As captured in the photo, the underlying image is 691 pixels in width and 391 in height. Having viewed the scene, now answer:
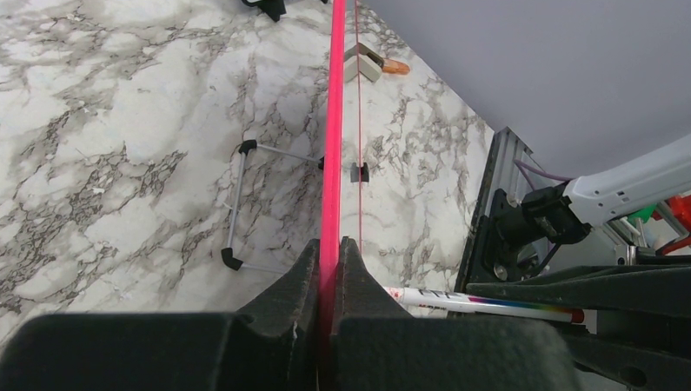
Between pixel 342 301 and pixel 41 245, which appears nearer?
pixel 342 301

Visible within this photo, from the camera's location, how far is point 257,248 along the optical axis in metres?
0.393

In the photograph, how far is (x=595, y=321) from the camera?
0.196 metres

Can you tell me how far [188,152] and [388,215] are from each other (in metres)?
0.269

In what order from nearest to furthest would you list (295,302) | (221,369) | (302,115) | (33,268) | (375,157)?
(221,369)
(295,302)
(33,268)
(302,115)
(375,157)

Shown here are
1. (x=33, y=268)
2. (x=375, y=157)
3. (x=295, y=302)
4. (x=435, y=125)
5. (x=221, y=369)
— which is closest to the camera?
(x=221, y=369)

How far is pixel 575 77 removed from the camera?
0.728m

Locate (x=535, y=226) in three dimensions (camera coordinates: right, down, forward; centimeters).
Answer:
(30.1, 4.9, 58.6)

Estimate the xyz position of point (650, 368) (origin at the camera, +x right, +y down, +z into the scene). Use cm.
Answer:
(12.5, 7.1, 14.9)

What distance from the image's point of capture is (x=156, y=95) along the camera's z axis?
0.409 m

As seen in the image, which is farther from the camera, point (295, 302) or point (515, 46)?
point (515, 46)

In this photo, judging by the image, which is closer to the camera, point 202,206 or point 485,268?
point 202,206

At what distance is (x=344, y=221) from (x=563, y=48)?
0.569 m

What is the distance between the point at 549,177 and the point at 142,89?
32.50 inches

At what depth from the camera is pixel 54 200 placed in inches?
12.30

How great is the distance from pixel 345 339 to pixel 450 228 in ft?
1.902

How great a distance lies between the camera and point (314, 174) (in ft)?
1.579

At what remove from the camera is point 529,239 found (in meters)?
0.608

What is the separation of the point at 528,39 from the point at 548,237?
40.0 cm

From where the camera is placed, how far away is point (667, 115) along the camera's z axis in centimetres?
70.3

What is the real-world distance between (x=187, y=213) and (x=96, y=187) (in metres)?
0.079

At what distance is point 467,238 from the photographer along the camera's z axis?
599 mm

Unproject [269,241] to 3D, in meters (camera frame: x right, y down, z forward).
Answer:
(-0.081, 0.049, 0.405)
